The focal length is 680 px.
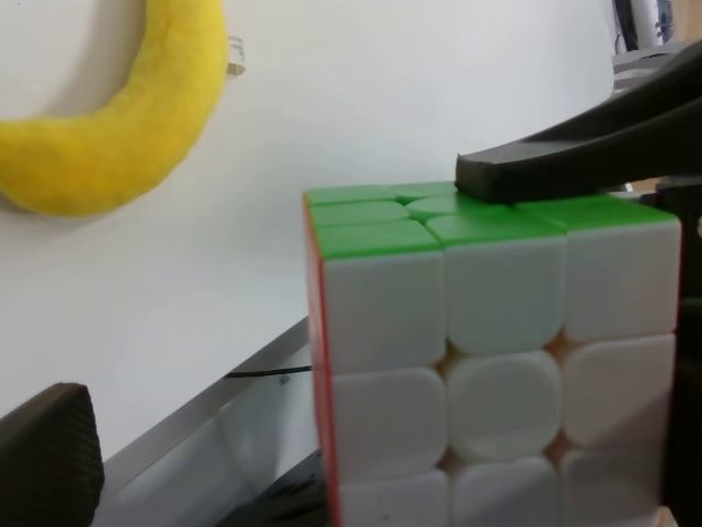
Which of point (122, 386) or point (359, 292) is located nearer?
point (359, 292)

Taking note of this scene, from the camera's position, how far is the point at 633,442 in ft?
0.385

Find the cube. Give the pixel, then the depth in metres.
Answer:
(499, 364), 0.109 metres

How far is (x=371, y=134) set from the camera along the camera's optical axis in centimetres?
52.0

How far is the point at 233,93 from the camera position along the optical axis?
430mm

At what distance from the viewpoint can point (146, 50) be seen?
35.6 centimetres

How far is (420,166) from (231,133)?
189 mm

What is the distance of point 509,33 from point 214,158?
1.202ft

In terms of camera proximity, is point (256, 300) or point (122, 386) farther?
point (256, 300)

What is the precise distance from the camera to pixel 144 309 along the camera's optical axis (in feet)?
1.276

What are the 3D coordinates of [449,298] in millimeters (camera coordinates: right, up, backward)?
(15, -5, -105)

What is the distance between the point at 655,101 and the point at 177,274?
12.45 inches

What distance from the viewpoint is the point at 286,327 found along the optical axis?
0.464 meters

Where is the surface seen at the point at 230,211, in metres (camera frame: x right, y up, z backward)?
(-0.076, 0.033, -0.429)

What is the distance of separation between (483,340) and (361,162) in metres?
0.415

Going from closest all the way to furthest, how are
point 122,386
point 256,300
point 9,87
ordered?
point 9,87, point 122,386, point 256,300

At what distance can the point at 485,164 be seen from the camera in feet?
0.441

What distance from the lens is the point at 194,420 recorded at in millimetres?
589
